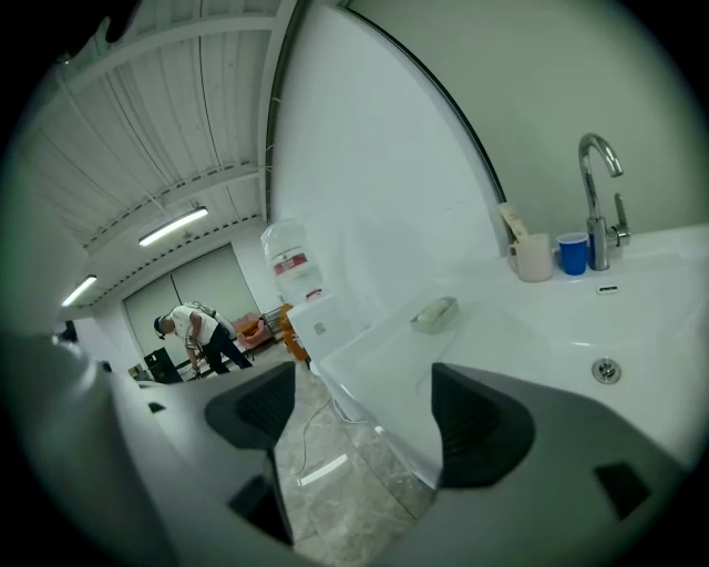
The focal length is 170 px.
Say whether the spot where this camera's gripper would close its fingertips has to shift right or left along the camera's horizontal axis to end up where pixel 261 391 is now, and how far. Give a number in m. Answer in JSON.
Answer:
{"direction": "left", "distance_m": 0.031}

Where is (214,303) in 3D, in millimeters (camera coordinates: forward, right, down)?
(3284, -3431, 549)

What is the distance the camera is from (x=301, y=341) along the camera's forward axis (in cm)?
85.8

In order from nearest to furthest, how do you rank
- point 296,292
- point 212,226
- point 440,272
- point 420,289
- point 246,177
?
point 440,272
point 420,289
point 296,292
point 246,177
point 212,226

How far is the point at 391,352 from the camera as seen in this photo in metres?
0.308

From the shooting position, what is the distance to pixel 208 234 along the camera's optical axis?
125.91 inches

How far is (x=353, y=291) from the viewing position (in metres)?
1.306

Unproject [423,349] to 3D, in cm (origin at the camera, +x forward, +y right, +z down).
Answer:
(28.4, 12.3, 12.6)

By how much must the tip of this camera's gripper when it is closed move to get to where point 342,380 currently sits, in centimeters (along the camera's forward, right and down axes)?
(16.3, -1.8, 12.2)

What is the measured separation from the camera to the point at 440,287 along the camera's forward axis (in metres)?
0.515

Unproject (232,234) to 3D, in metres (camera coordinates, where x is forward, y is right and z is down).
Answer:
(3.445, -3.050, -1.149)

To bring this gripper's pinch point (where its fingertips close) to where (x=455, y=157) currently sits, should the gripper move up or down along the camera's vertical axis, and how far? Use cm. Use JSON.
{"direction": "up", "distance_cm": 41.7}

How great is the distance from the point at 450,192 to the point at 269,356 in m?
3.411

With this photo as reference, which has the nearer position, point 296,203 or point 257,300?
point 296,203

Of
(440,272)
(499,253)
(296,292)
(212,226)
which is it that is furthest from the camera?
(212,226)

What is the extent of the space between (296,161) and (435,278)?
157.9 centimetres

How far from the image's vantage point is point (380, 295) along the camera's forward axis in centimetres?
101.3

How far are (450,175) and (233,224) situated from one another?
182.43 inches

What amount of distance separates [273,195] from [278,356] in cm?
280.3

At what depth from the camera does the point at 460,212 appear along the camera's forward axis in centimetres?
45.0

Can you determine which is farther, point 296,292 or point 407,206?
point 296,292

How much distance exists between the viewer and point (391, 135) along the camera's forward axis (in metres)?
0.514

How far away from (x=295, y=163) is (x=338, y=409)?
7.100 ft

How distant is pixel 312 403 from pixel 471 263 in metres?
1.567

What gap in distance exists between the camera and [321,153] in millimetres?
939

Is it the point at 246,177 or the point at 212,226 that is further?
the point at 212,226

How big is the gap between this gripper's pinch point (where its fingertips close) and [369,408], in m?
0.151
